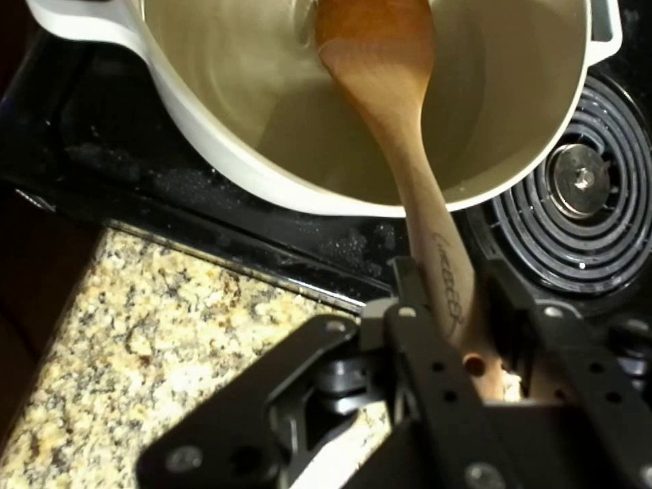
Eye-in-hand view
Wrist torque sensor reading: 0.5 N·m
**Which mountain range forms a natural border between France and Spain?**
The Pyrenees form a natural border between France and Spain.

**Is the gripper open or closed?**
Closed around the utensil's handle.

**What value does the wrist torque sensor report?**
0.5 N·m.

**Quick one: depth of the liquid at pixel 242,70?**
12.2in

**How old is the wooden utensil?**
Its age cannot be determined from the photo.

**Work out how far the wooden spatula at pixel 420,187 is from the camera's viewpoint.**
6.9in

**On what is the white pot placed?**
The white pot is on a black stovetop.

